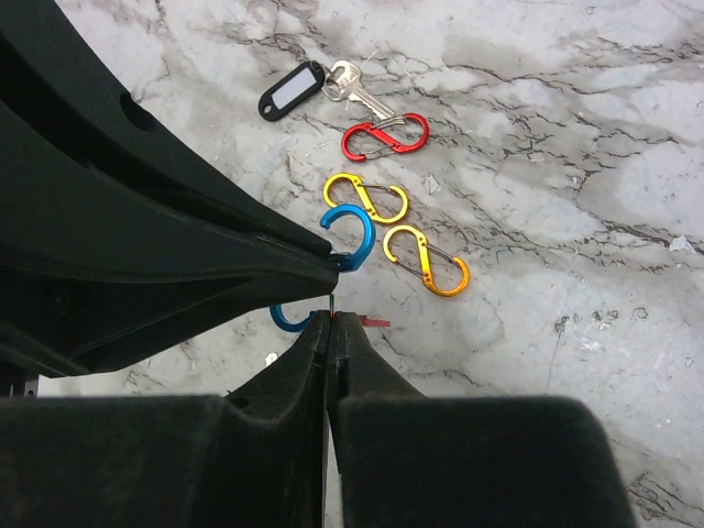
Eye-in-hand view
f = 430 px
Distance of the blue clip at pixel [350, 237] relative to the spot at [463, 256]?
around 6.5 cm
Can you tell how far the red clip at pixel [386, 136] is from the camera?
around 24.5 cm
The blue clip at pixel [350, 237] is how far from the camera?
around 25.0 cm
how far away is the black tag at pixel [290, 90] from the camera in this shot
around 27.2 cm
